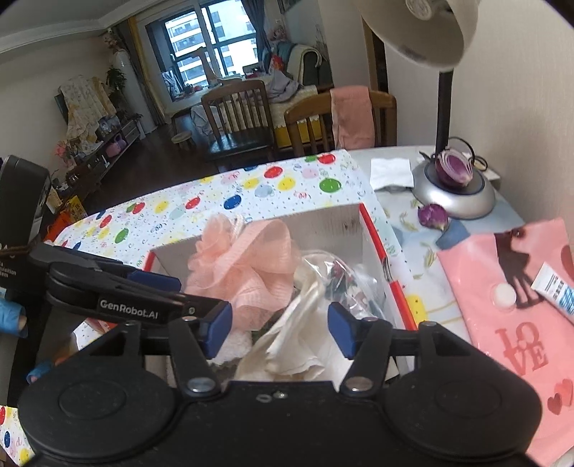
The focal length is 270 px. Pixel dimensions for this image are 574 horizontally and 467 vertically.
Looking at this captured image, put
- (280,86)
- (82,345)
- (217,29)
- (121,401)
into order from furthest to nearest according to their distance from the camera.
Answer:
1. (217,29)
2. (280,86)
3. (82,345)
4. (121,401)

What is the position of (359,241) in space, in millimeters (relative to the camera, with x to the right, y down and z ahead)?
(99, -5, 332)

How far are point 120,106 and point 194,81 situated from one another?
1.41m

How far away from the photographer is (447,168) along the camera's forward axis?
0.37 metres

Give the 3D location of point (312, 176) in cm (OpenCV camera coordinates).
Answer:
(6.5, -14.6, 55.3)

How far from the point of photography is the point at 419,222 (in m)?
0.40

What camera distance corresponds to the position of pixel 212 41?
3.56 metres

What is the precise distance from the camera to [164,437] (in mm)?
39

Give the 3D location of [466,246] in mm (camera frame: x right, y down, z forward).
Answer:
(258, 2, 311)

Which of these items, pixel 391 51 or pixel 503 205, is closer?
pixel 503 205

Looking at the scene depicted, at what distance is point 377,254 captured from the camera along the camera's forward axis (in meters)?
0.25

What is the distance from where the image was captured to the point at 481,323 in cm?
24.6

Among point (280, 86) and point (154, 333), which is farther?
point (280, 86)

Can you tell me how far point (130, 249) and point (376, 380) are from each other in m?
0.59

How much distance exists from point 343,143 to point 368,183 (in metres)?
0.58

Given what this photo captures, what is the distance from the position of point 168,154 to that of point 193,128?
53.4 cm

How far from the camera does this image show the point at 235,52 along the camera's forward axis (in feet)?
12.26

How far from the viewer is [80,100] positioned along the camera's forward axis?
98.74 inches

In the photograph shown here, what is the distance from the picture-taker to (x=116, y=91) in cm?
328.0

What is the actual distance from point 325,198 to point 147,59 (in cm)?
503.5

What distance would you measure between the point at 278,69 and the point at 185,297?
3.12 m

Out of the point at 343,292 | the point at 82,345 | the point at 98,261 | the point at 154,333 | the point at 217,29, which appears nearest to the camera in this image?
the point at 154,333

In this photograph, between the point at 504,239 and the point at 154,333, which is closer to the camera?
the point at 154,333
